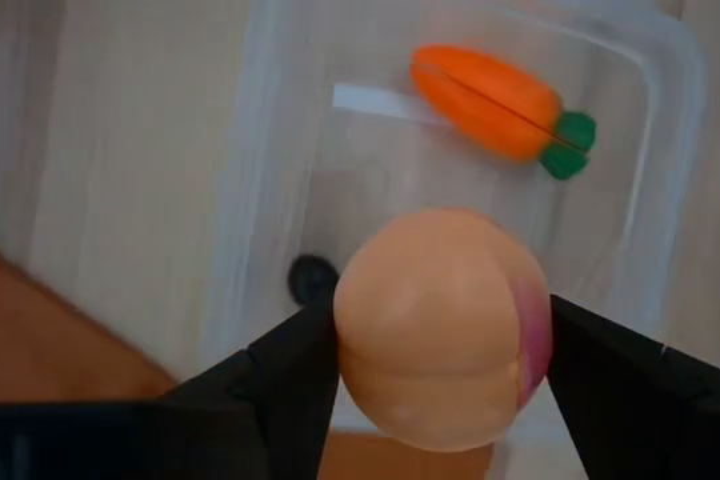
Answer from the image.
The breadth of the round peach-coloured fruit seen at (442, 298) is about 43 mm.
